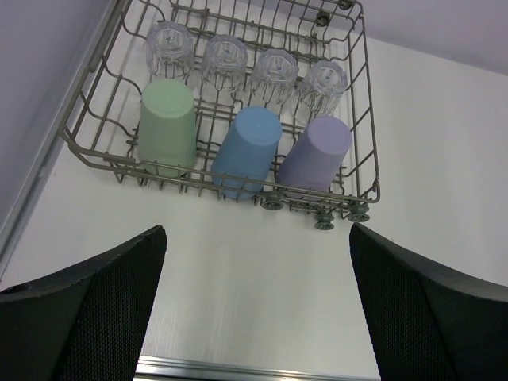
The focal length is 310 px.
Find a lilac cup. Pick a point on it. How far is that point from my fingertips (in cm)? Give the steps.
Where the fingertips would meet: at (255, 230), depth ≈ 14.9 cm
Lilac cup: at (311, 166), depth ≈ 41.3 cm
Forward = object depth − fingertip depth = 41.3 − 14.9 = 26.4 cm
Right of the fingertips ≈ 7.2 cm
Down from the fingertips ≈ -5.2 cm
Total distance = √(forward² + right² + down²) = √(26.4² + 7.2² + (-5.2)²) = 27.9 cm
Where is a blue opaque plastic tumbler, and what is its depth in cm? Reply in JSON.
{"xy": [248, 150], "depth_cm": 37.7}
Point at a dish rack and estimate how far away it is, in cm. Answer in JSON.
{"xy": [316, 29], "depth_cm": 68.5}
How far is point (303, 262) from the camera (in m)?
0.47
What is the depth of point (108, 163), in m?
0.46
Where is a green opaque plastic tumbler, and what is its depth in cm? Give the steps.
Pixel: (167, 135)
Edges: (166, 163), (170, 79)
Apparent size = √((170 − 166)² + (163 − 79)²) = 84 px
True size ≈ 11.1 cm
Depth = focal length × true size ÷ apparent size = 310 × 11.1 ÷ 84 = 41.0 cm
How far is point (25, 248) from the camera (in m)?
0.40
